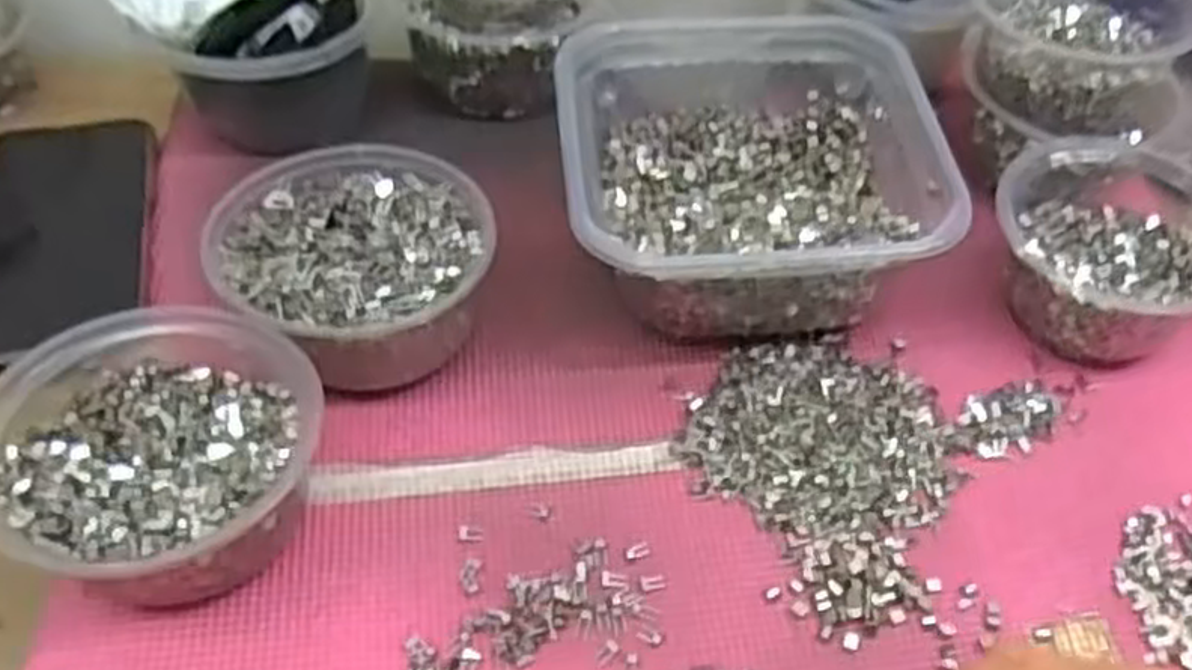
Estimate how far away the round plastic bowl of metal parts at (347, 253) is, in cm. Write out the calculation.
Endpoints: (199, 250), (497, 250)
Physical size ~ 13.2 cm
Size in the image = 497 - 199 = 298 px
Focal length ~ 1090 px
Distance = focal length * physical size / size in the image = 1090 * 13.2 / 298 = 48.3 cm
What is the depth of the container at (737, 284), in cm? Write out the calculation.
Endpoints: (563, 182), (965, 182)
Physical size ~ 19.6 cm
Size in the image = 965 - 563 = 402 px
Distance = focal length * physical size / size in the image = 1090 * 19.6 / 402 = 53.1 cm
